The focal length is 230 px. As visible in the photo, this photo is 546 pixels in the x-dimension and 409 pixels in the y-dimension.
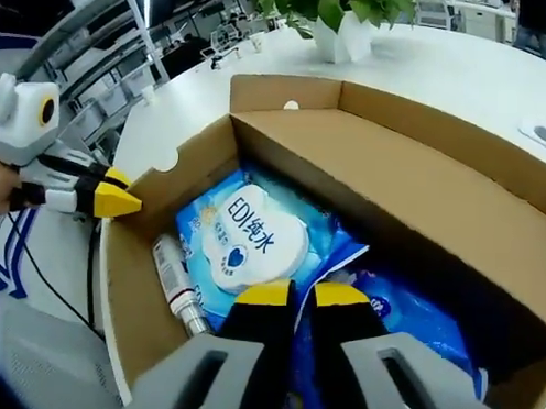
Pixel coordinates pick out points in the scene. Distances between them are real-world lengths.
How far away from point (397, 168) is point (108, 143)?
2.951m

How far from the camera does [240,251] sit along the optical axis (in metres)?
0.156

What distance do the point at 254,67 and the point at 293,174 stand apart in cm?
65.9

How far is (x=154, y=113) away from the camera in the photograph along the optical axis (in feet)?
2.434

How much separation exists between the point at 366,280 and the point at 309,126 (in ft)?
0.436

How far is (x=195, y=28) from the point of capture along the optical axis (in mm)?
4781

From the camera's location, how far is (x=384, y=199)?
0.095 metres

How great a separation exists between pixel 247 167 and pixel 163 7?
726.9 cm

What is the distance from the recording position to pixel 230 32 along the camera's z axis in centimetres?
453.2

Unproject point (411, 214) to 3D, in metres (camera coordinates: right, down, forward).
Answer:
(0.058, 0.006, 0.086)

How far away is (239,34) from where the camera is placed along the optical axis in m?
4.533

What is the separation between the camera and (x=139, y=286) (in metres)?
0.154

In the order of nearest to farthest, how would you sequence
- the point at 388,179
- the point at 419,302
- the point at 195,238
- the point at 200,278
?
the point at 419,302, the point at 388,179, the point at 200,278, the point at 195,238

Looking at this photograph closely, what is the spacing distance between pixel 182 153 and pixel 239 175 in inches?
2.35

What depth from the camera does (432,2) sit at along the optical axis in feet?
4.759

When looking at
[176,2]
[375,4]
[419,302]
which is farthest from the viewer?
[176,2]

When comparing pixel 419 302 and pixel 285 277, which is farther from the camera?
pixel 285 277

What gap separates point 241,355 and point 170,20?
287.51 inches

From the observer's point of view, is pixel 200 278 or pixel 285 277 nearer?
pixel 285 277

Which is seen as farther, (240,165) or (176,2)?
(176,2)

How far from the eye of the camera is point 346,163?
12.6cm

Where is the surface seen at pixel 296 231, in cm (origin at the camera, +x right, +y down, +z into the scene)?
(1.4, 1.6, 13.9)

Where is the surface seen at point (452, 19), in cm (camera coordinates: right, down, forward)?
(207.4, -215.6, 141.5)
